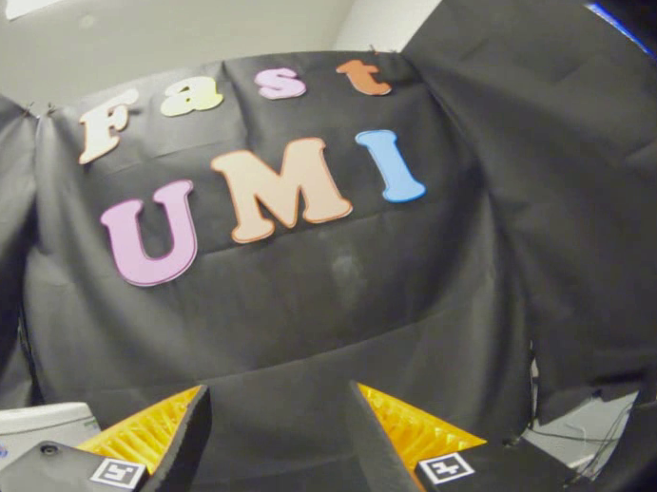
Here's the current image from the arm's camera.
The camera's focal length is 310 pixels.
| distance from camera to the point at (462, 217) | 36.8 in |
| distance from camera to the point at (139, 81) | 33.9 in |
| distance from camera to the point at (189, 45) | 59.5 in |
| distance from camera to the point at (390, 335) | 29.9 in |
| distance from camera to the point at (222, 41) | 63.6 in |
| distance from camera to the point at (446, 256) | 34.0 in |
